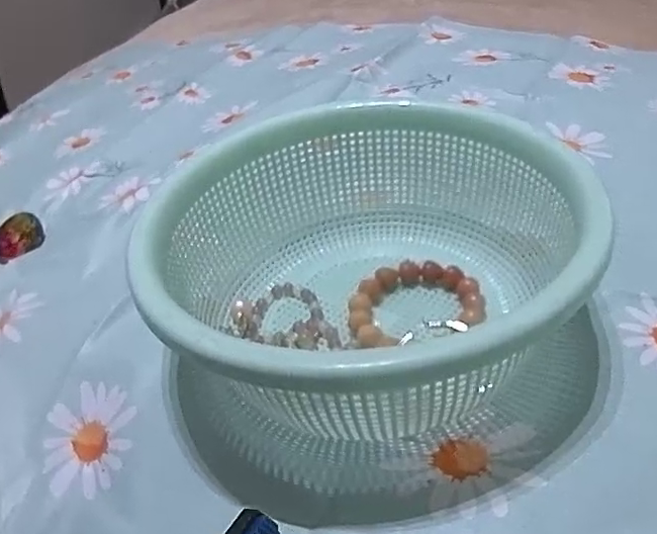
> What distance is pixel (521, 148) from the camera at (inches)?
12.0 inches.
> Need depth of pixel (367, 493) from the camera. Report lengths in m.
0.233 metres.
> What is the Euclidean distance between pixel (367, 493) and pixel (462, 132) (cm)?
19.7 centimetres.
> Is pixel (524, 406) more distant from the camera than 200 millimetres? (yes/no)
Yes.
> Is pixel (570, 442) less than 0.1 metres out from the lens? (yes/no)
No.
